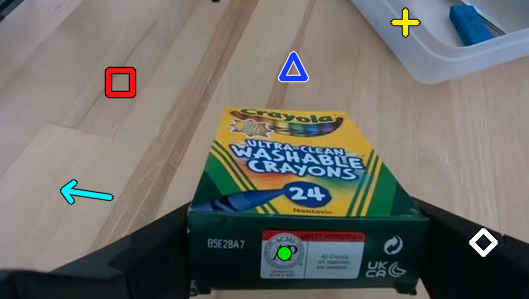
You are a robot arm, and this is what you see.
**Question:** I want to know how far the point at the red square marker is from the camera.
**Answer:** I'd say 20.9 cm.

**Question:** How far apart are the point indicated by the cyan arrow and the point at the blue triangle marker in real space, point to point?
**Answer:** That's roughly 16.5 cm.

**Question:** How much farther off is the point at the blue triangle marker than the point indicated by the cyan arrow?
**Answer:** by 5.2 cm

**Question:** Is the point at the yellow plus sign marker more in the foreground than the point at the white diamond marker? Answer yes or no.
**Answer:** no

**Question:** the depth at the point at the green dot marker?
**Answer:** 8.3 cm or so.

